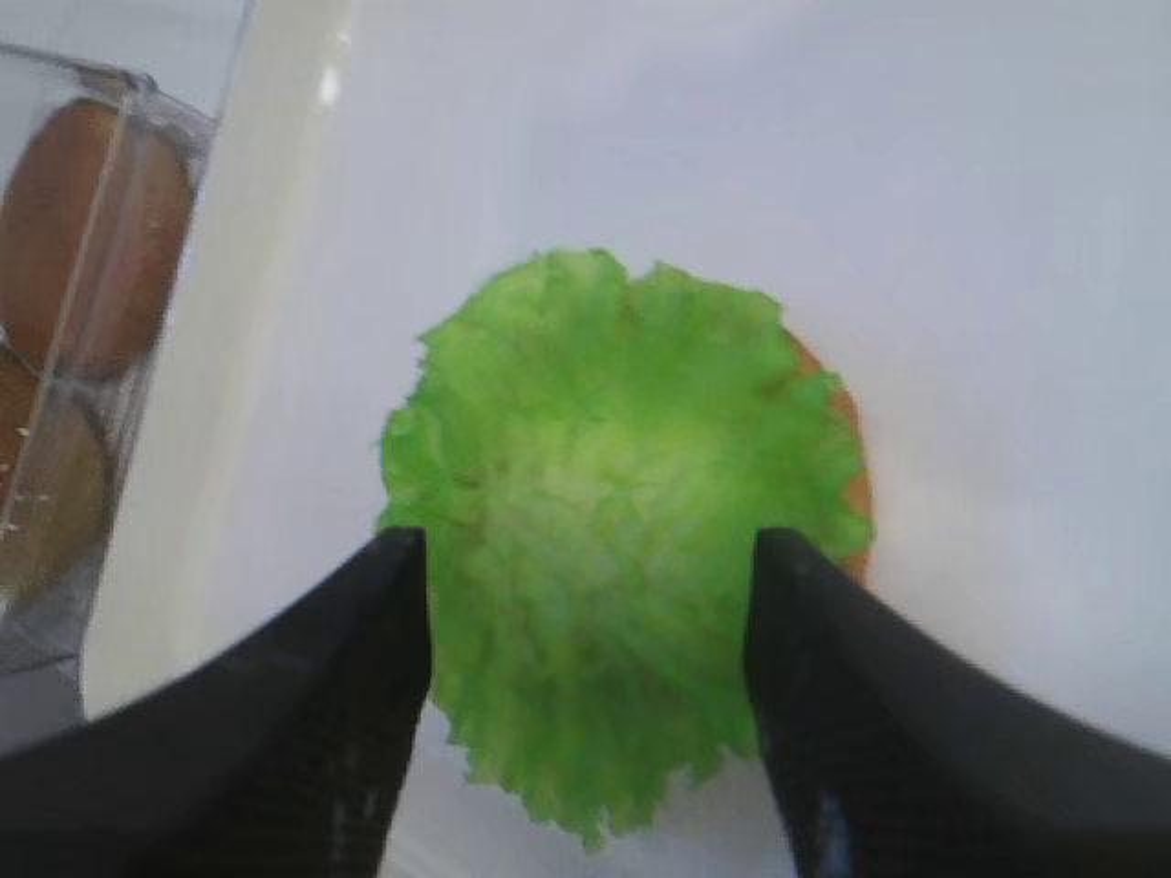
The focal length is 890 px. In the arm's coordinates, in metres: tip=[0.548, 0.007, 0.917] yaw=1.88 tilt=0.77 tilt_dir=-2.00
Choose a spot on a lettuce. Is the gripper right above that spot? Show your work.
Lettuce: at (613, 531)
Spot straight below the gripper: (704, 578)
Gap right in the picture ~ -0.014 m
Gap up in the picture ~ 0.008 m
Picture right, in the arm's axes = (cos(yaw), sin(yaw)) = (cos(1.88), sin(1.88)) = (-0.304, 0.953)
Picture up, in the arm's axes = (-sin(yaw), cos(yaw)) = (-0.953, -0.304)
Move = gap right * picture right + gap up * picture up = -0.014 * (-0.304, 0.953) + 0.008 * (-0.953, -0.304) = (-0.003, -0.016) m
Goal = tip + move = (0.548, 0.007) + (-0.003, -0.016) = (0.545, -0.009) m
Length of the move = sqrt((-0.003)**2 + (-0.016)**2) = 0.016 m
Lined up (within 0.02 m)? 0.016 < 0.02, so yes
